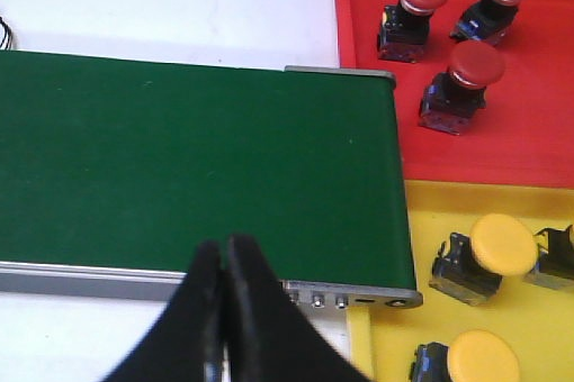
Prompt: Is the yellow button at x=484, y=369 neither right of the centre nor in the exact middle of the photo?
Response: no

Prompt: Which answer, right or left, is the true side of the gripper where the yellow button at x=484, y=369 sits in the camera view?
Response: right

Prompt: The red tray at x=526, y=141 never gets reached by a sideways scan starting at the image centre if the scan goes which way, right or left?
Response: left

